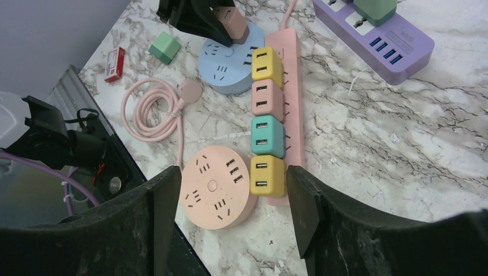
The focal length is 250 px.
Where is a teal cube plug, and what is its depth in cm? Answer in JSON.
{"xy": [165, 48], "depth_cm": 43.5}
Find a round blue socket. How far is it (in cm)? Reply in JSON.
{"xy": [224, 61], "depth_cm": 36.2}
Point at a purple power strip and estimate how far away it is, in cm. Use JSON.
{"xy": [393, 47], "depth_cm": 26.4}
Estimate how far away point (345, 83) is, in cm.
30.8
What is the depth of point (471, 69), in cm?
25.4
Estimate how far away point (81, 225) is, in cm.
6.3
